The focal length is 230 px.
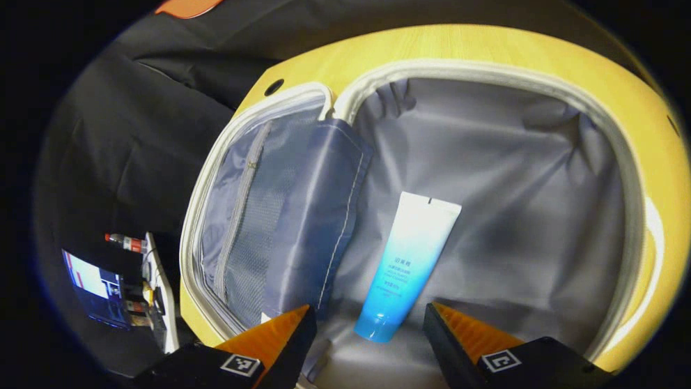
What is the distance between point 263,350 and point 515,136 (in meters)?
0.24

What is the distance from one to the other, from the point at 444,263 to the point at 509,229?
0.187ft

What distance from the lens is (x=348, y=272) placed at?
158mm

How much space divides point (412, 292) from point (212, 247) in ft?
0.76

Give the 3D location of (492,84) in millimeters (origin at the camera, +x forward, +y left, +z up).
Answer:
(125, -110, 104)

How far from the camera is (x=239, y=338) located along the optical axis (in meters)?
0.08

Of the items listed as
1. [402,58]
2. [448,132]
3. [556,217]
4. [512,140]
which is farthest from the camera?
[402,58]

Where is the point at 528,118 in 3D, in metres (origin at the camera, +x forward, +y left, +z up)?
(0.128, -0.149, 0.080)

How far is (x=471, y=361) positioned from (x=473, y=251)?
96 mm

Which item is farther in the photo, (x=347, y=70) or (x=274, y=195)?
(x=347, y=70)

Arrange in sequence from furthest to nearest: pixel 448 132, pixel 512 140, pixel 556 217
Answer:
pixel 448 132
pixel 512 140
pixel 556 217

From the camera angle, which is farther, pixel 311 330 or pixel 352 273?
pixel 352 273

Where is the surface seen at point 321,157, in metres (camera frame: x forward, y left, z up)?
(0.142, 0.016, 0.028)

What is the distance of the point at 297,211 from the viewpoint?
0.13 metres

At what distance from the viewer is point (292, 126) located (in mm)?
221

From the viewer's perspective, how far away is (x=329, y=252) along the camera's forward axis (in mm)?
143

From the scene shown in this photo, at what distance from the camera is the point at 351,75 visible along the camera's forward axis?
0.990 feet

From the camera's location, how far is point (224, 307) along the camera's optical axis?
18.0cm

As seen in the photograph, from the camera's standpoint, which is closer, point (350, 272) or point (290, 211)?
point (290, 211)

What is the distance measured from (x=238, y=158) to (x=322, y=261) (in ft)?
0.64

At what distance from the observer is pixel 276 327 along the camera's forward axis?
3.76 inches

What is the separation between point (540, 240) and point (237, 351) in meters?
0.20

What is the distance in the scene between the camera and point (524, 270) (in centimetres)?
10.8
